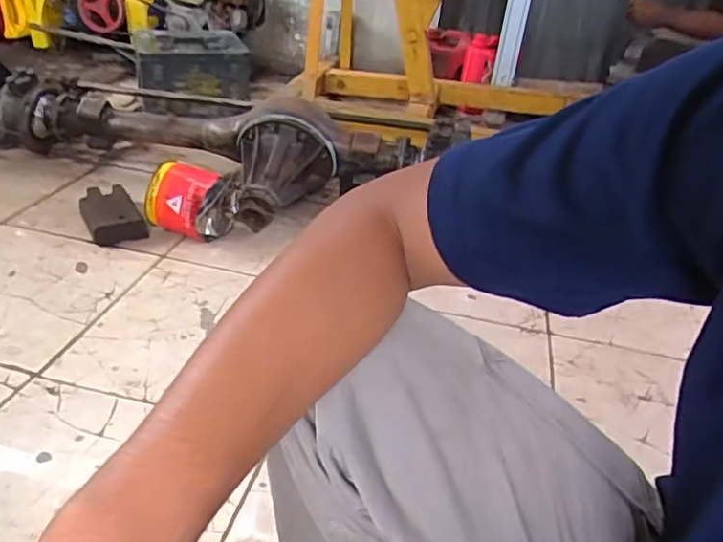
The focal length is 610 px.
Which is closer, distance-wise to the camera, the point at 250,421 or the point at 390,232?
the point at 250,421

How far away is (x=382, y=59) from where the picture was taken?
2639 millimetres

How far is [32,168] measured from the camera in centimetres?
162.9

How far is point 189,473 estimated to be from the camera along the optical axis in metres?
0.250

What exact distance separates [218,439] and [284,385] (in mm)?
43

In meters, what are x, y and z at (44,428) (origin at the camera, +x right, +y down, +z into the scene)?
(-0.458, 0.228, 0.874)

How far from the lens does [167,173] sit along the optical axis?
1.351 meters

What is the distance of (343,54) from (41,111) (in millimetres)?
1279

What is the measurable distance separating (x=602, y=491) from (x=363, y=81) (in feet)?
6.808

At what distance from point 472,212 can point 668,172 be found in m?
0.090

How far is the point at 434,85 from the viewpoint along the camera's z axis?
210.4 centimetres

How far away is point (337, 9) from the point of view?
249.9cm

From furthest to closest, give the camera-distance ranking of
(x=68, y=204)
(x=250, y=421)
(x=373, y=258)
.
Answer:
(x=68, y=204)
(x=373, y=258)
(x=250, y=421)

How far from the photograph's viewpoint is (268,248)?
1427 millimetres

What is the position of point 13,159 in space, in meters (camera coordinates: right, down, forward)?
(-0.977, -0.314, 1.689)

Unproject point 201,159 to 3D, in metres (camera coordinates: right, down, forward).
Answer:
(-0.486, -0.339, 1.835)

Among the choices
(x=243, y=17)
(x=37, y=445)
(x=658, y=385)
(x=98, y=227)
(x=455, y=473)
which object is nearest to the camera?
(x=455, y=473)

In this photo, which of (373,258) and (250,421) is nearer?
(250,421)

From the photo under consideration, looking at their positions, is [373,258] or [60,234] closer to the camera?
[373,258]

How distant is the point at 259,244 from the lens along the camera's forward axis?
4.687ft

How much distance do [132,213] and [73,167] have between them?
525mm

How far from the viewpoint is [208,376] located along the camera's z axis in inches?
10.83

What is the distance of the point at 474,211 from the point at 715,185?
106mm
